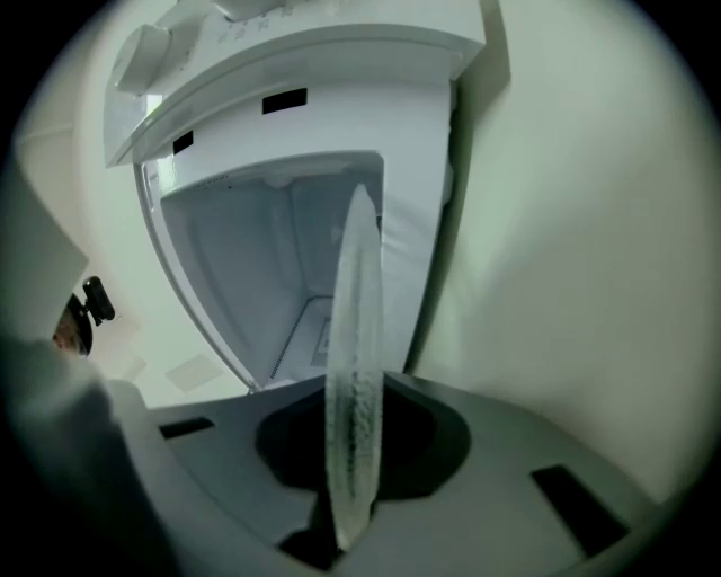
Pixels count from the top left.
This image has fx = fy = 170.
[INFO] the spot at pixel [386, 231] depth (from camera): 9 centimeters
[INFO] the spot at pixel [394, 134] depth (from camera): 6 centimeters
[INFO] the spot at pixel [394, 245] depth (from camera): 9 centimeters
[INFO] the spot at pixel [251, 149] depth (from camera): 7 centimeters
